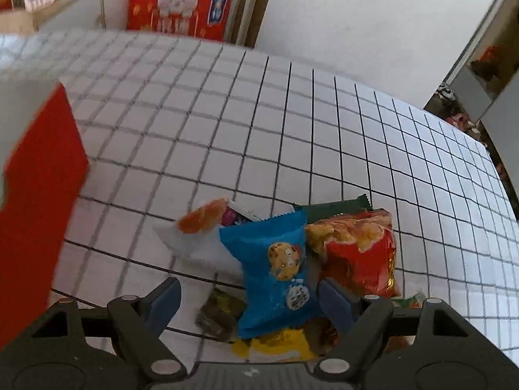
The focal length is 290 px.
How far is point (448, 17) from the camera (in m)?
0.690
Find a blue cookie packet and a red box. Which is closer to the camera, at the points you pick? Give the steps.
Blue cookie packet: pixel (280, 272), depth ≈ 17.6 cm
Red box: pixel (23, 234), depth ≈ 15.3 cm
Depths: 15.3 < 17.6
Closer to the camera: red box
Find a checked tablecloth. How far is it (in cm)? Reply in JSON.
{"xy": [331, 130], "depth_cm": 35.2}
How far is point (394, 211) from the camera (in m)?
0.307
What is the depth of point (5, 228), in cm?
13.1
